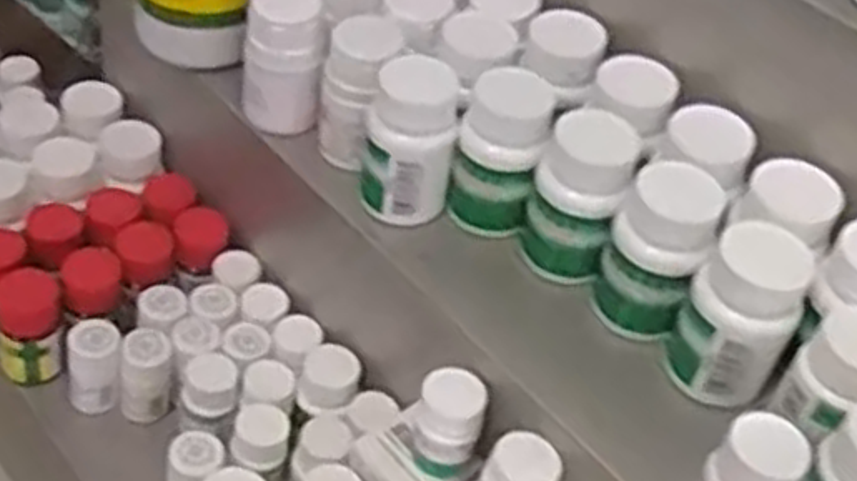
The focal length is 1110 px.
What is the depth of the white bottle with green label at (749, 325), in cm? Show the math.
Opposite edges: (779, 227), (699, 403)
True size ≈ 7.2 cm
Size in the image = √((779 - 699)² + (403 - 227)²) = 193 px
Distance = focal length · true size / size in the image = 1110 · 7.2 / 193 = 41.4 cm
